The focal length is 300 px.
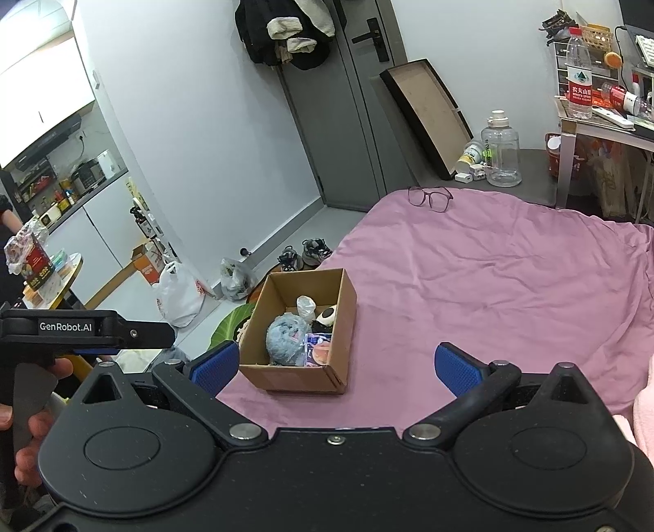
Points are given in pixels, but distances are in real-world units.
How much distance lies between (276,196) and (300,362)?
1.382 m

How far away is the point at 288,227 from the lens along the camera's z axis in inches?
71.26

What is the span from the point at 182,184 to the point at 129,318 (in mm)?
1043

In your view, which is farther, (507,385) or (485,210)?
(485,210)

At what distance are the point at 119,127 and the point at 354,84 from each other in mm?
1094

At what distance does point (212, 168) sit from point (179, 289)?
0.628 m

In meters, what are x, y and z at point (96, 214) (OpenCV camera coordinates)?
(-1.877, -0.431, 1.823)

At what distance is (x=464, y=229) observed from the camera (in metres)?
0.657

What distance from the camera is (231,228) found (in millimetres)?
1531

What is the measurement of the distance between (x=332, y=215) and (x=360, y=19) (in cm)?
116.8

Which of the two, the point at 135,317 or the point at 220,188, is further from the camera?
the point at 135,317

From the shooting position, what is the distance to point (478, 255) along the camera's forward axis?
58.4 centimetres

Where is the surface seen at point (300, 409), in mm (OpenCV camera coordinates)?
(-58, 226, 456)

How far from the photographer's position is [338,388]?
17.51 inches

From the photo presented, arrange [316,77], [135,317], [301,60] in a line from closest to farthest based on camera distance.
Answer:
[301,60]
[316,77]
[135,317]

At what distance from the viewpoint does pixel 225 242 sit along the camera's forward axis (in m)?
1.524

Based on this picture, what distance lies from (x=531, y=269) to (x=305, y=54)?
1.277 m

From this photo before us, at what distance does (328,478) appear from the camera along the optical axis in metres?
0.045

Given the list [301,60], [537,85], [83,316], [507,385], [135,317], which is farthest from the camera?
[135,317]

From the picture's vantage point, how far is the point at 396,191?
87.0 centimetres

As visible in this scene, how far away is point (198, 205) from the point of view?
1.360m

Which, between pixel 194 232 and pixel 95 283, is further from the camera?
pixel 95 283

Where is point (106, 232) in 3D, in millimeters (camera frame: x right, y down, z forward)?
(-1831, -295, 1920)
